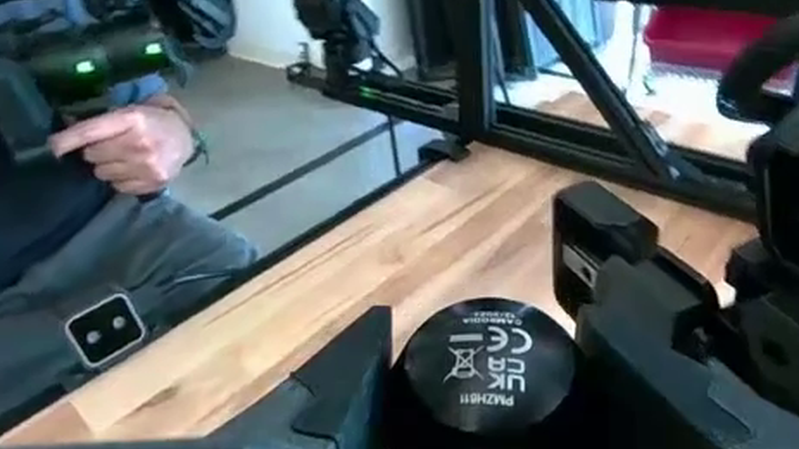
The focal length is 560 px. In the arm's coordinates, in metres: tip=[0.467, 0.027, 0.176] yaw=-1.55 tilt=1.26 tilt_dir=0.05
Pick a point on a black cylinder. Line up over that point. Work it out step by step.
Black cylinder: pixel (489, 418)
Spot straight below the gripper: below the image
Error right in the image ≈ -0.004 m
Error up in the image ≈ -0.030 m (as if seen from straight overhead; perspective puts the point's pixel above the landing spot)
Image right, in the arm's axes = (cos(yaw), sin(yaw)) = (cos(-1.55), sin(-1.55)) = (0.021, -1.000)
Image up, in the arm's axes = (-sin(yaw), cos(yaw)) = (1.000, 0.021)
Move = error right * image right + error up * image up = -0.004 * (0.021, -1.000) + (-0.030) * (1.000, 0.021) = (-0.030, 0.003) m
New position = tip + move = (0.467, 0.027) + (-0.030, 0.003) = (0.437, 0.030) m
Length of the move = sqrt((-0.030)^2 + 0.003^2) = 0.030 m
Already lined up (within 0.02 m)? 0.030 >= 0.02, so no
